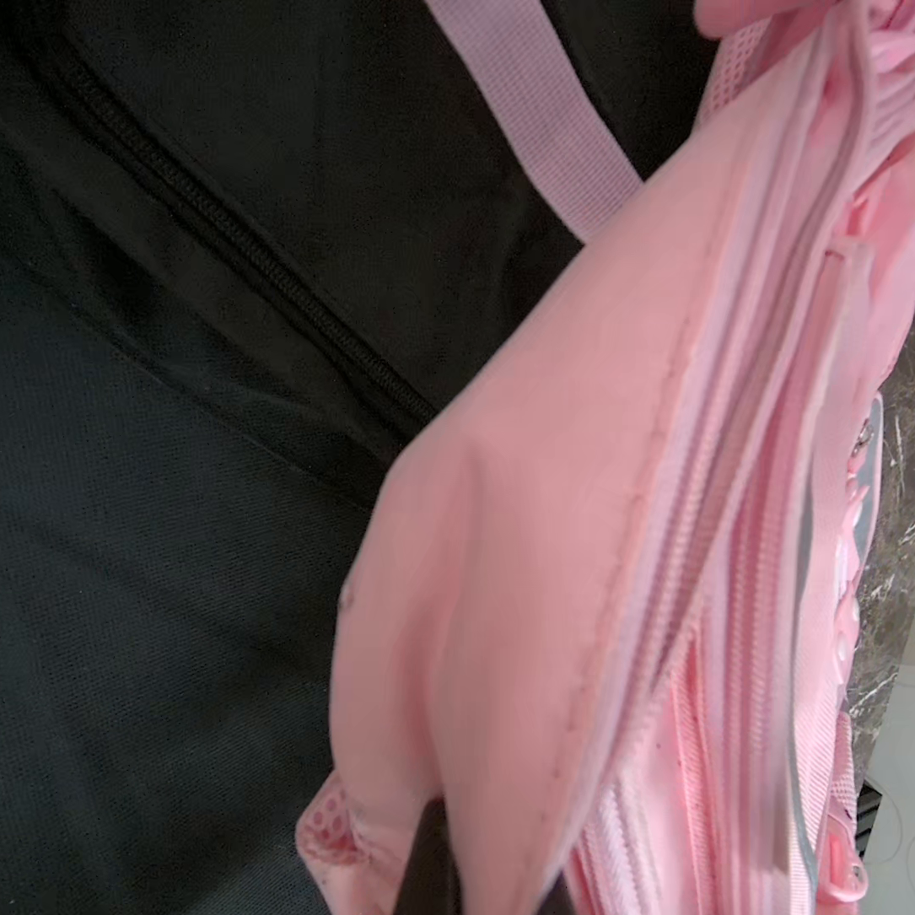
To be in line with the black bag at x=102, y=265, the fingertips should slide 9.3 cm left.
From the end effector fingertips to the zipper track at x=68, y=75 it is 16.6 cm.
For the fingertips to be even with the black bag, the arm must advance 8.6 cm.
